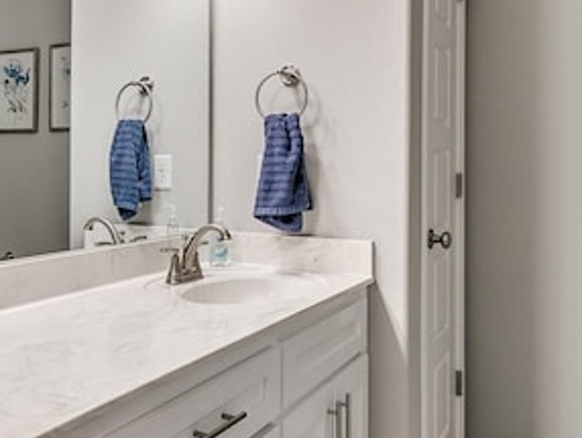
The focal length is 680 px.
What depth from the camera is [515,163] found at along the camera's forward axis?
2592 mm

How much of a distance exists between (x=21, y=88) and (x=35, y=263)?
0.41m

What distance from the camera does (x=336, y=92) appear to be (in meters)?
2.04

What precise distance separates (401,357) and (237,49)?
1075mm

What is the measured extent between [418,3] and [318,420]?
3.90 feet

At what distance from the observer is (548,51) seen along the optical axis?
251cm

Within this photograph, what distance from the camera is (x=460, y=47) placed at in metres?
2.52

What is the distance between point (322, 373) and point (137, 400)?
2.53 ft

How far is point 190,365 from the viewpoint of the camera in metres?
1.13

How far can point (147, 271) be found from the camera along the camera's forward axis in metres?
1.99

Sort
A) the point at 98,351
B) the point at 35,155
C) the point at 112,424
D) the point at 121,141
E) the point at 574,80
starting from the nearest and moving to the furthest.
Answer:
the point at 112,424 < the point at 98,351 < the point at 35,155 < the point at 121,141 < the point at 574,80

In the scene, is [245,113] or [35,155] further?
[245,113]

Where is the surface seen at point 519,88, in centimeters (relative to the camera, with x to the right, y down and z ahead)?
(83, -48, 256)

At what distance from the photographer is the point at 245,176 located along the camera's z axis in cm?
220

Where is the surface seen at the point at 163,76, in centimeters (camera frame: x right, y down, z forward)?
(-39, -44, 203)

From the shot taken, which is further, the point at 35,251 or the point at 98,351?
the point at 35,251

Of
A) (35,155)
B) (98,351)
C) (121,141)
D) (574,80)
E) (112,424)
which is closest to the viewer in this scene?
(112,424)

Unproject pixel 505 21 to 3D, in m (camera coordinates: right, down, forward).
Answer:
(0.78, -0.74, 2.56)

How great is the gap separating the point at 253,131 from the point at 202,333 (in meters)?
0.99

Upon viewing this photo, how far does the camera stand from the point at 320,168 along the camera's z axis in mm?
2077

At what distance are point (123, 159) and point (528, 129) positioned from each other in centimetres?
150

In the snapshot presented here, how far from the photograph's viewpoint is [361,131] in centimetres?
201

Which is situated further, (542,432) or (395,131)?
(542,432)
